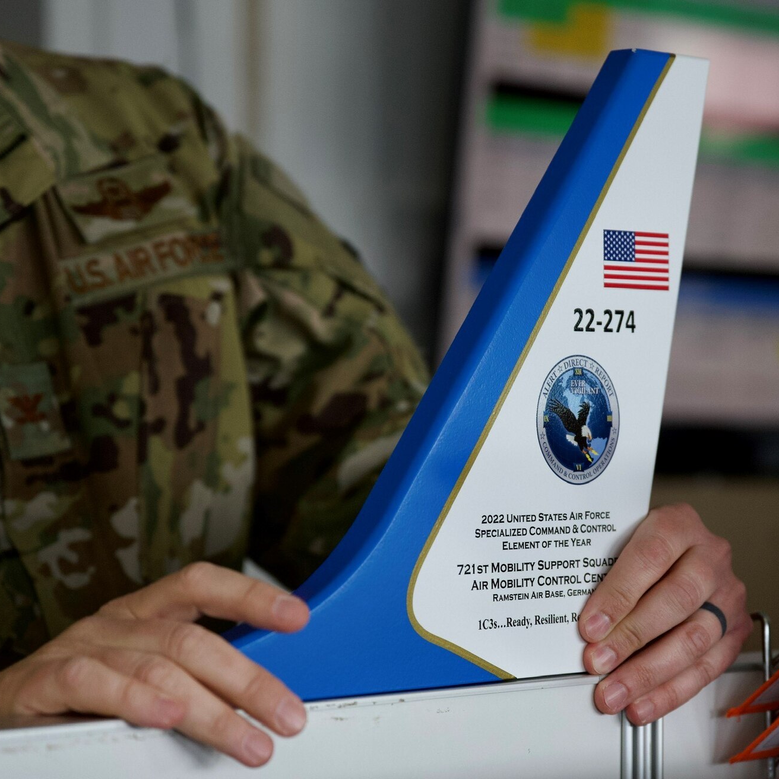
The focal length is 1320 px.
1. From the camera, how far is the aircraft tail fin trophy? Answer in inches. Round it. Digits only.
27
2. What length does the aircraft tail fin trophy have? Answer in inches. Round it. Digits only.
14
